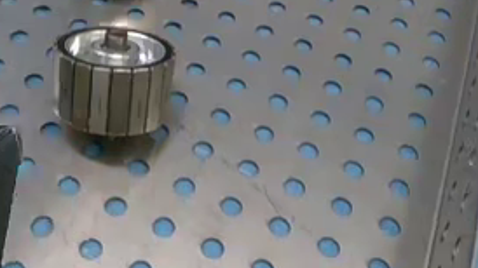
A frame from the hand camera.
[request] Estimate the metal roller at column 110, row 68's real width, not how big it looks in the image. Tell me briefly.
[reply] Width-wise, the metal roller at column 110, row 68 comes in at 3.2 centimeters.
